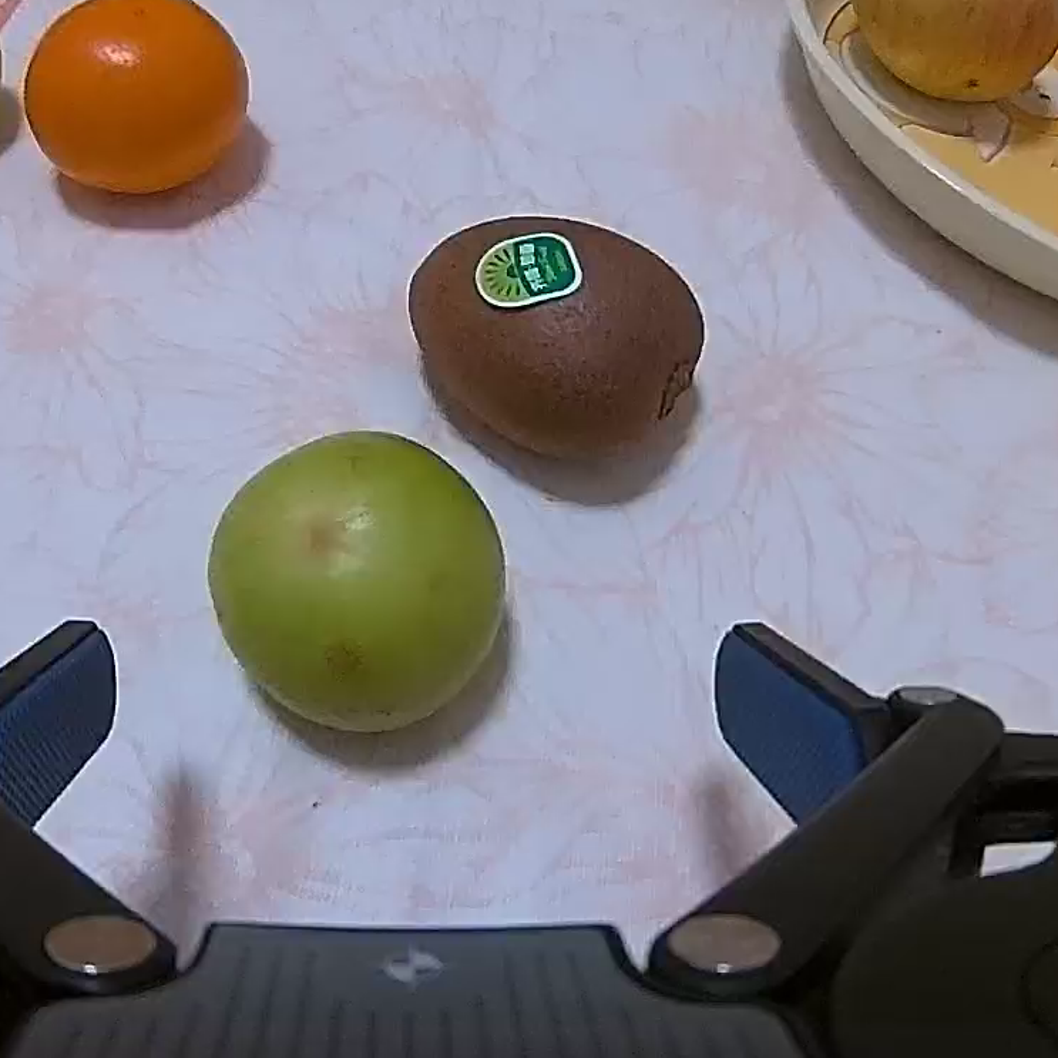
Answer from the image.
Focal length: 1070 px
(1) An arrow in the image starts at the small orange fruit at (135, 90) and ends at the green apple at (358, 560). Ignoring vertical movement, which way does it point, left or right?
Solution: Right.
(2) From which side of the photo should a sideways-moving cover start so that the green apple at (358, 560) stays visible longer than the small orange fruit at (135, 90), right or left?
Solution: Left.
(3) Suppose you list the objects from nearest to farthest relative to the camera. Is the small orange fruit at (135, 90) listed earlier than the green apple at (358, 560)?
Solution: No.
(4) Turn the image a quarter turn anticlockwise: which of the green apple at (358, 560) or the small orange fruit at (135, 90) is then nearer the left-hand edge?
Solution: The small orange fruit.
